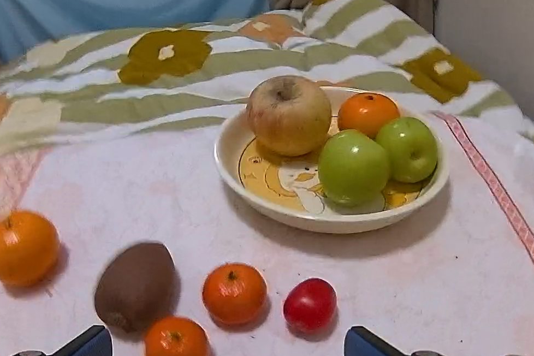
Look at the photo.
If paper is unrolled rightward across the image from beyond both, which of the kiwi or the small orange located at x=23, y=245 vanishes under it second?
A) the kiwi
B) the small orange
A)
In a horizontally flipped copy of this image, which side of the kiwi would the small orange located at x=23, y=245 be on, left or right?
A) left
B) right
B)
